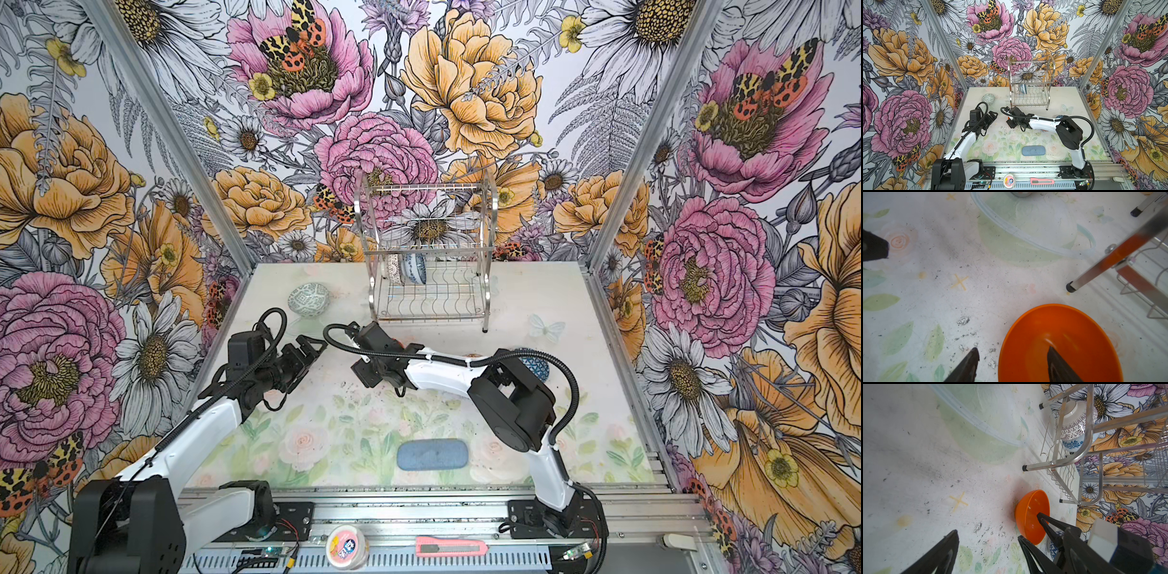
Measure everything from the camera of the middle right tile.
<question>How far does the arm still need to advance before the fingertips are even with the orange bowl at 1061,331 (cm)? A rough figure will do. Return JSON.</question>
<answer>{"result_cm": 4}</answer>
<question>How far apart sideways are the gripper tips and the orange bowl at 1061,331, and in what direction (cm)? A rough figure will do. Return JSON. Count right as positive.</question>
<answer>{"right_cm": 6}</answer>
